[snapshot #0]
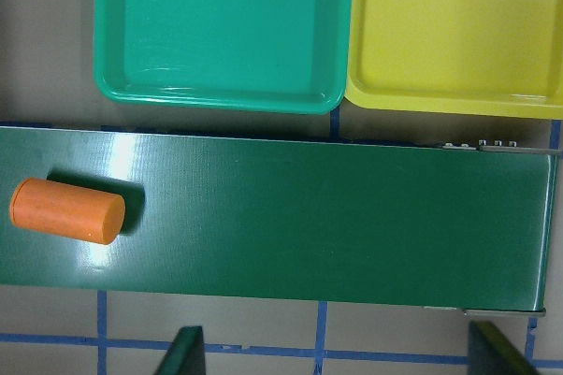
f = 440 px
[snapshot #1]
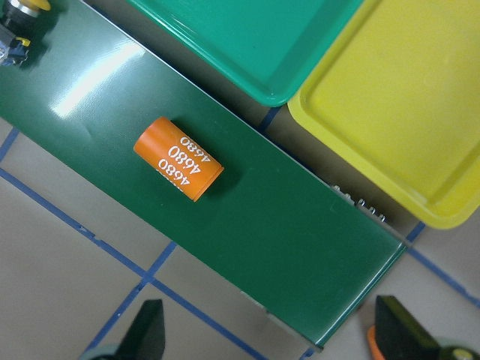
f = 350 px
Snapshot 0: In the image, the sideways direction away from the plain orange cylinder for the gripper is right.
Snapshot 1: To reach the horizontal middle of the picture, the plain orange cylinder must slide right.
